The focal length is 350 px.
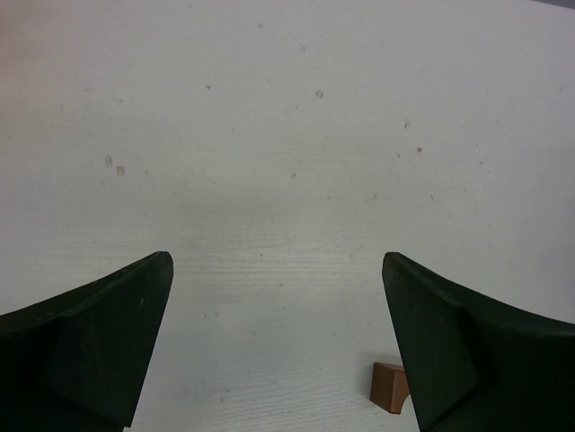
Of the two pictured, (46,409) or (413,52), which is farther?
(413,52)

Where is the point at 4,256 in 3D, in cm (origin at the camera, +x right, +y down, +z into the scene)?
(-19.1, 2.5, 23.0)

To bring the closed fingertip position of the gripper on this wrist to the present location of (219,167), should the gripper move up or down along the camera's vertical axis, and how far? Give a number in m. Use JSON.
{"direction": "up", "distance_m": 0.065}

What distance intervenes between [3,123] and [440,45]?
0.400 m

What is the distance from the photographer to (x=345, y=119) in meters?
0.318

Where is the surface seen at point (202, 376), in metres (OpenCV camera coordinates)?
(-0.064, 0.111, 0.245)

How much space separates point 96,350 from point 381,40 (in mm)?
362

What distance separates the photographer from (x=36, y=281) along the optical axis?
0.759 ft

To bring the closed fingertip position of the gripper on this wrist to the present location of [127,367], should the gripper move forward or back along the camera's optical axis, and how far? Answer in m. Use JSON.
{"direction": "back", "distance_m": 0.039}

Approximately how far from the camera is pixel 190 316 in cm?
25.1

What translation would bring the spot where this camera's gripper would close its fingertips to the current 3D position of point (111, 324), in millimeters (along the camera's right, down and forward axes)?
(-44, 6, -48)

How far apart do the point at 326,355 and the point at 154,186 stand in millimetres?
184

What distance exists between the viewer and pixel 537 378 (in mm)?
59

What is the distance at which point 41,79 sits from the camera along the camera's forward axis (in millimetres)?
259

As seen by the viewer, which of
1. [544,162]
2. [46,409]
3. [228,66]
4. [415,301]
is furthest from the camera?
[544,162]

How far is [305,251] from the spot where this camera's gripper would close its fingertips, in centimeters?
13.6

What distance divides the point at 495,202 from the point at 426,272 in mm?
278

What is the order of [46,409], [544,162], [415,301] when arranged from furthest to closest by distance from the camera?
1. [544,162]
2. [415,301]
3. [46,409]

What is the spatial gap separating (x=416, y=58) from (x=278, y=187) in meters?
0.207

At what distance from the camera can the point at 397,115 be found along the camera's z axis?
0.334 metres

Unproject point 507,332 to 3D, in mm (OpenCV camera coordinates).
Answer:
(41, 22, 66)

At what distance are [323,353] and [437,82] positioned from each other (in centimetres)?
28.6

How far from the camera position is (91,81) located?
26.8 centimetres

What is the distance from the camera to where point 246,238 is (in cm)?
27.3

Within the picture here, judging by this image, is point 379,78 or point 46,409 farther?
point 379,78

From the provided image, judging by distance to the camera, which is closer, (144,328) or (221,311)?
(144,328)

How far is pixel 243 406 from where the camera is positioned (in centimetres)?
24.7
